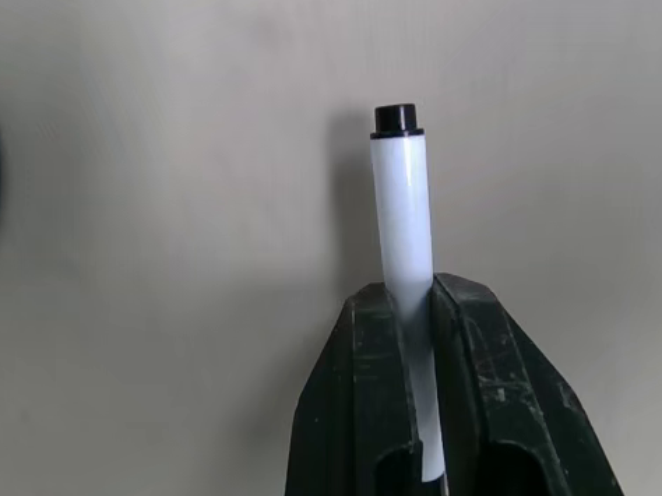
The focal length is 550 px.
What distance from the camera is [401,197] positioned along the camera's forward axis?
0.089 meters

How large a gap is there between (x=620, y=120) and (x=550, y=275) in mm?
35

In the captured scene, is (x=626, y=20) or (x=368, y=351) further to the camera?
(x=626, y=20)

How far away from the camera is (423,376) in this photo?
3.66 inches

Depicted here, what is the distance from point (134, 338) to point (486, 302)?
0.073 meters

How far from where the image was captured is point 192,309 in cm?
11.5

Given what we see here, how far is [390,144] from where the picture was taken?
0.287 feet

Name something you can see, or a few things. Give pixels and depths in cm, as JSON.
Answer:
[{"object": "dark-tipped marker", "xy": [402, 210], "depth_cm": 8.9}]

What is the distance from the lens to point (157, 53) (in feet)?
0.343

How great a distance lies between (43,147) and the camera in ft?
0.353

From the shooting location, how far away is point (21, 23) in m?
0.103

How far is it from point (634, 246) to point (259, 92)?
8.5cm

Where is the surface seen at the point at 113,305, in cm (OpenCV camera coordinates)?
(-4.4, 1.2, 11.4)

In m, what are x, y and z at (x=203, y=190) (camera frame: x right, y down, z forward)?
(-0.025, -0.011, 0.110)

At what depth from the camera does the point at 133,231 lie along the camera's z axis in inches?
4.37

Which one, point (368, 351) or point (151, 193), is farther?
point (151, 193)

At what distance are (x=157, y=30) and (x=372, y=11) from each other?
4.1 cm
